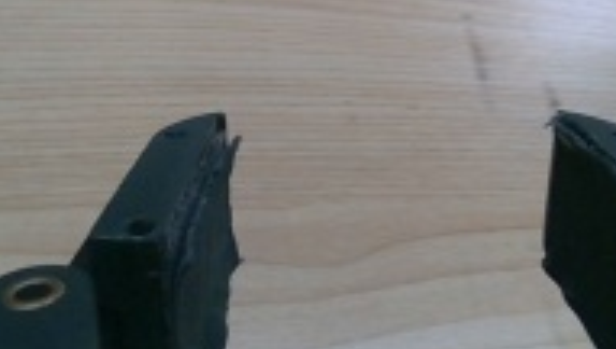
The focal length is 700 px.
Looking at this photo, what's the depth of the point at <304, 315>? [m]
0.165
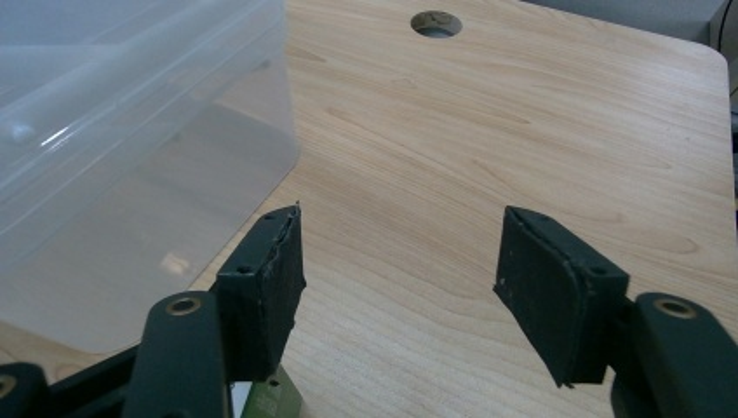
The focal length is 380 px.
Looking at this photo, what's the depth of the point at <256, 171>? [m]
0.221
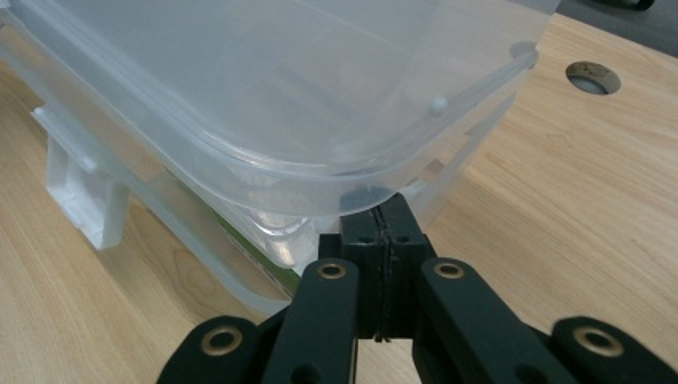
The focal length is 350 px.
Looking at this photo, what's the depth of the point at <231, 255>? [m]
0.244
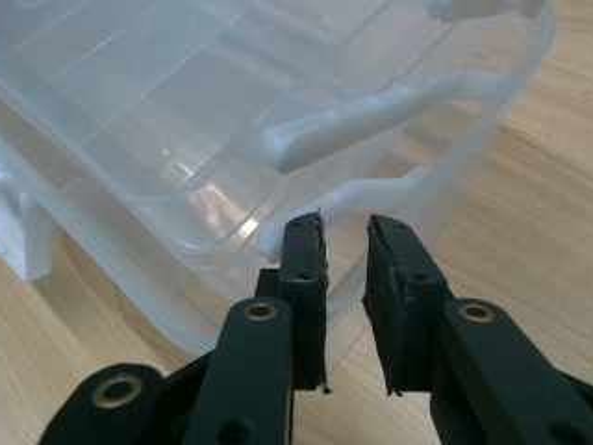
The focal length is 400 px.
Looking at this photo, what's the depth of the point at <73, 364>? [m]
0.216
